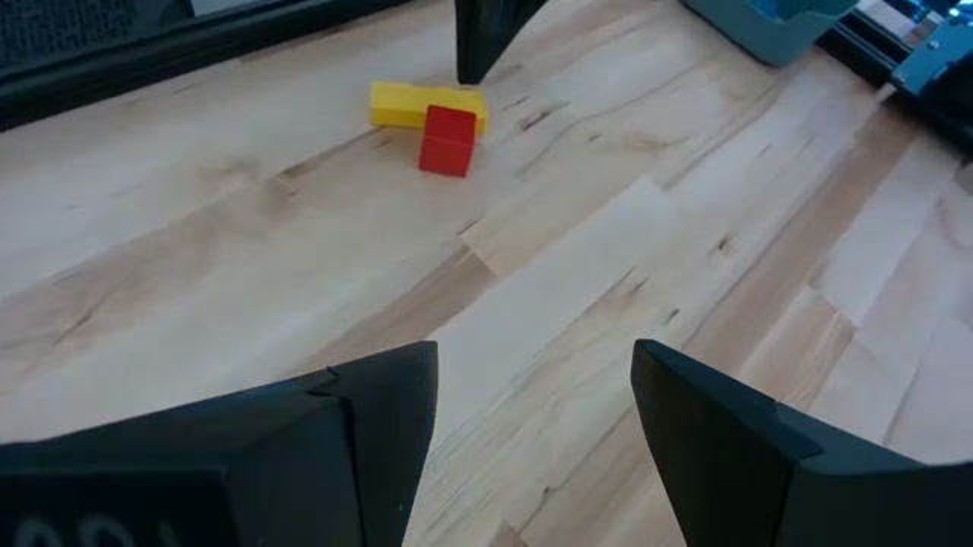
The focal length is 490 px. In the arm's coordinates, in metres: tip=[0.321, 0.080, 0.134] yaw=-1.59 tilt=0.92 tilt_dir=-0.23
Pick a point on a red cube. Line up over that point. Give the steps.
Red cube: pixel (450, 123)
Where the gripper would land: (434, 473)
Gap right in the picture ≈ -0.007 m, ignoring height (the point only appears right of the landing spot because of the viewpoint)
Gap up in the picture ≈ 0.194 m
Picture right, in the arm's axes = (cos(yaw), sin(yaw)) = (cos(-1.59), sin(-1.59)) = (-0.019, -1.000)
Picture up, in the arm's axes = (-sin(yaw), cos(yaw)) = (1.000, -0.019)
Move = gap right × picture right + gap up × picture up = -0.007 × (-0.019, -1.000) + 0.194 × (1.000, -0.019) = (0.194, 0.003) m
Goal = tip + move = (0.321, 0.080) + (0.194, 0.003) = (0.515, 0.083) m
Length of the move = √(0.194² + 0.003²) = 0.194 m
Lined up already (within 0.02 m)? 0.194 ≥ 0.02, so no
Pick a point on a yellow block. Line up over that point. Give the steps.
Yellow block: pixel (400, 99)
Where the gripper would land: (434, 473)
Gap right in the picture ≈ -0.038 m
Gap up in the picture ≈ 0.218 m
Picture right, in the arm's axes = (cos(yaw), sin(yaw)) = (cos(-1.59), sin(-1.59)) = (-0.019, -1.000)
Picture up, in the arm's axes = (-sin(yaw), cos(yaw)) = (1.000, -0.019)
Move = gap right × picture right + gap up × picture up = -0.038 × (-0.019, -1.000) + 0.218 × (1.000, -0.019) = (0.219, 0.034) m
Goal = tip + move = (0.321, 0.080) + (0.219, 0.034) = (0.540, 0.114) m
Length of the move = √(0.219² + 0.034²) = 0.222 m
Lined up already (within 0.02 m)? 0.222 ≥ 0.02, so no
